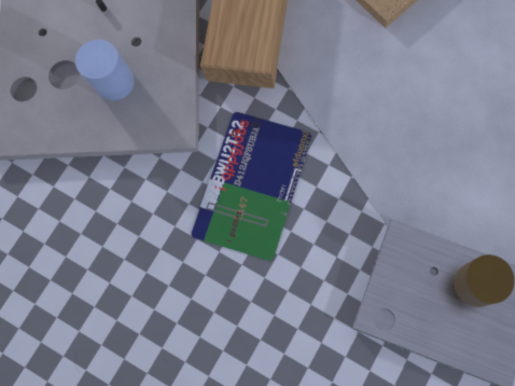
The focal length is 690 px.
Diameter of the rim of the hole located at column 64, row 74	2.0 cm
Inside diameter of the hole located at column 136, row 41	0.7 cm
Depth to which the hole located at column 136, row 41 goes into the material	0.5 cm
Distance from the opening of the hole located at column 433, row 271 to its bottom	0.6 cm
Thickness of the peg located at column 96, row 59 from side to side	2.5 cm
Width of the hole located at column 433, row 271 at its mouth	0.5 cm
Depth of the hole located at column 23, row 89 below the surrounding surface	0.8 cm
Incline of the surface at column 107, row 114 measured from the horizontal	0°
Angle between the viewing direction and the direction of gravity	13°
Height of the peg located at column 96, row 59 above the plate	3.8 cm
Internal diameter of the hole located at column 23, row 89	1.7 cm
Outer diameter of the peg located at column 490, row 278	2.6 cm
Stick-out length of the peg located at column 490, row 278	3.5 cm
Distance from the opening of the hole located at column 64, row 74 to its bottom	0.6 cm
